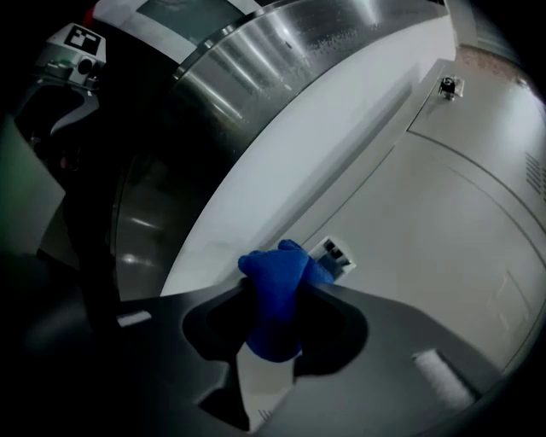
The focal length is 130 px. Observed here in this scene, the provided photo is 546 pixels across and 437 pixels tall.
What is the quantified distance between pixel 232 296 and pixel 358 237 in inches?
4.67

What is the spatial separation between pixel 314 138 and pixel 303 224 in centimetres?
12.2

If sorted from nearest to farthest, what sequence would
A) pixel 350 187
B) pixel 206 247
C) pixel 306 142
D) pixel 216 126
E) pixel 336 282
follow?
pixel 216 126
pixel 336 282
pixel 350 187
pixel 306 142
pixel 206 247

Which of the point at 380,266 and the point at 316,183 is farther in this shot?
the point at 316,183

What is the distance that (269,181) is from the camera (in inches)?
6.87

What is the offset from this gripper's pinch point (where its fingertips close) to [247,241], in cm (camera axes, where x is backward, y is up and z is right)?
(-11.1, 1.0, -3.8)

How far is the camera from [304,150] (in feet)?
0.55

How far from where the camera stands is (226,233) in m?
0.20

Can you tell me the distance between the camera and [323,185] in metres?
0.18

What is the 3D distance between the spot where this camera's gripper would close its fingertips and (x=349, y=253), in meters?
0.08

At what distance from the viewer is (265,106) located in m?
0.09

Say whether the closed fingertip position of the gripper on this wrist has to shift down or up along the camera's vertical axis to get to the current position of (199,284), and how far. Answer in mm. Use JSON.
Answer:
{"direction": "down", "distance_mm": 92}

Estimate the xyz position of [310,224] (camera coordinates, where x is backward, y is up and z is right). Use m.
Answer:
(-0.154, -0.008, 0.045)

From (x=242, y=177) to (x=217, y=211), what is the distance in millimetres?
58

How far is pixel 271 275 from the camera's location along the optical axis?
0.08m

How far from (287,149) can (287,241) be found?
4.75 inches

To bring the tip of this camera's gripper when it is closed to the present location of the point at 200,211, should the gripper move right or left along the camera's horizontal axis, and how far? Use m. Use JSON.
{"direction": "left", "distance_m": 0.067}

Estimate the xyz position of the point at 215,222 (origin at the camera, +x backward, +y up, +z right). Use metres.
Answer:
(-0.178, -0.008, -0.085)

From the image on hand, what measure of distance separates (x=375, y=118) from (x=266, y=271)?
0.30m

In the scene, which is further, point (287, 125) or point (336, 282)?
point (287, 125)

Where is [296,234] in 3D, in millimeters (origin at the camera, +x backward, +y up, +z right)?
(-162, -22, 29)

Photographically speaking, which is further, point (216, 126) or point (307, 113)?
point (307, 113)

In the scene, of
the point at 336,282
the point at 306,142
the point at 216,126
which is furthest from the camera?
the point at 306,142

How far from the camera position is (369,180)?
123 millimetres

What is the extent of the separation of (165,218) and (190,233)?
6.6 cm

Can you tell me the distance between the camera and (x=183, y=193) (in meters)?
0.11

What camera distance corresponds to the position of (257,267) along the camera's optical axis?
0.285 ft
